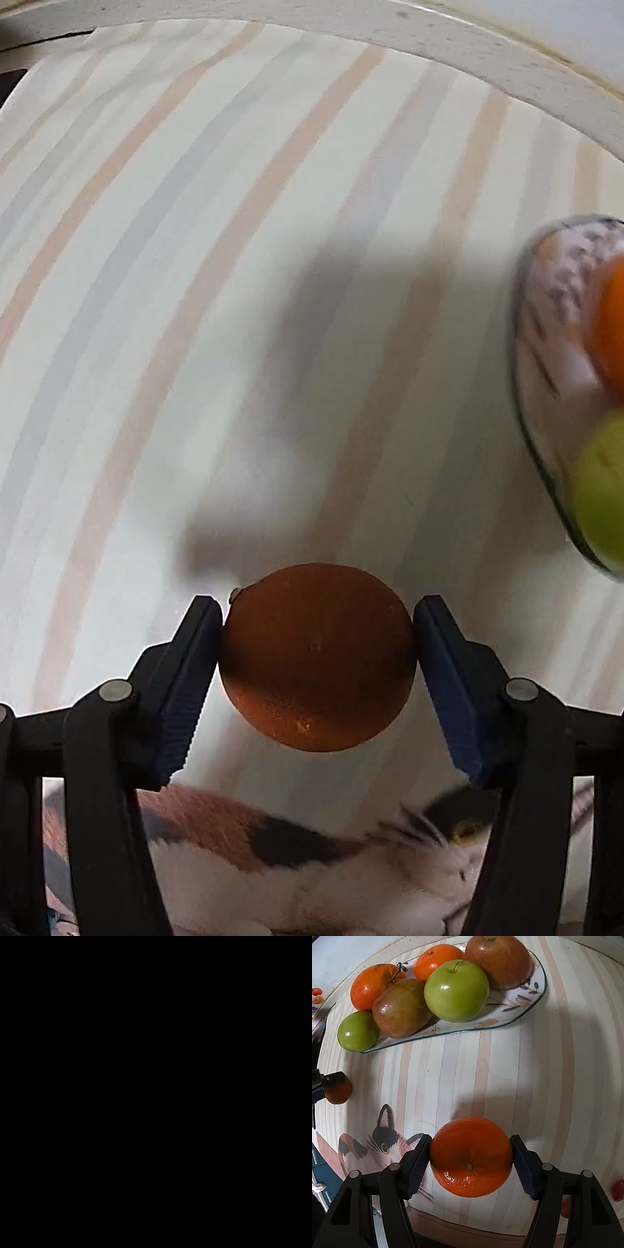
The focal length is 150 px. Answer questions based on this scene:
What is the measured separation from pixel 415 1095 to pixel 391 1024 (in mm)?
78

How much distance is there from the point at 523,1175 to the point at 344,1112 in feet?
0.953

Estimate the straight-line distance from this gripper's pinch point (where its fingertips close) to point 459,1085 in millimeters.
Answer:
51

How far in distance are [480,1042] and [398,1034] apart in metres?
0.076

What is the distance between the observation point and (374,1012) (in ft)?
0.329

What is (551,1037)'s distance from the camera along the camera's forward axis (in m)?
0.116

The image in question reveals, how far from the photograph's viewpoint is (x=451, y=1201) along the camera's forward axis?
135mm

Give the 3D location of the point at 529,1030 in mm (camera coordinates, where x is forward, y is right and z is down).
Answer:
(122, 57, -59)

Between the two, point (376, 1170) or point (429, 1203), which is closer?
point (429, 1203)

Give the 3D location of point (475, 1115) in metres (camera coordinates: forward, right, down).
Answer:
(0.132, 0.007, 0.021)

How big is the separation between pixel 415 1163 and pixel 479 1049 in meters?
0.108

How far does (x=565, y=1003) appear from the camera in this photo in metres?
0.111

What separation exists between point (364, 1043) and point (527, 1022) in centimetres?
16.9

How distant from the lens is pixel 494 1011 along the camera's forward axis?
0.403ft

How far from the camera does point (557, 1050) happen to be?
0.114 meters

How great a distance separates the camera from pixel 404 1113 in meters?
0.155

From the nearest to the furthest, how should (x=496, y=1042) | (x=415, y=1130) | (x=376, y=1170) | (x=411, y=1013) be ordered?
(x=411, y=1013), (x=496, y=1042), (x=415, y=1130), (x=376, y=1170)

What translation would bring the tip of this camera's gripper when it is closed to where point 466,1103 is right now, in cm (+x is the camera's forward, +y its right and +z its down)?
(0.8, -0.5, -3.2)

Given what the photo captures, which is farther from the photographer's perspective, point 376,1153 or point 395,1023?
point 376,1153

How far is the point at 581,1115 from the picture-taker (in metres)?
0.105

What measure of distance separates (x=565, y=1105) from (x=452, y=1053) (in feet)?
0.380

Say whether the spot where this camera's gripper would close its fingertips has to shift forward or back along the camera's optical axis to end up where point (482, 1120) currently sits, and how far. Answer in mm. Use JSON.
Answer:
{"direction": "back", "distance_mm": 29}

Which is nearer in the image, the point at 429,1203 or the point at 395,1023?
the point at 395,1023

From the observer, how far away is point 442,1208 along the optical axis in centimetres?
13.7

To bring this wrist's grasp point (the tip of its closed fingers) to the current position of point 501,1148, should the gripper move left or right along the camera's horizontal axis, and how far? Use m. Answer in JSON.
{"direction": "right", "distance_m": 0.018}

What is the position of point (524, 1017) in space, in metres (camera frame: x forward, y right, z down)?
(0.124, 0.054, -0.072)

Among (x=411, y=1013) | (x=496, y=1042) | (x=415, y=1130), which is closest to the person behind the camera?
(x=411, y=1013)
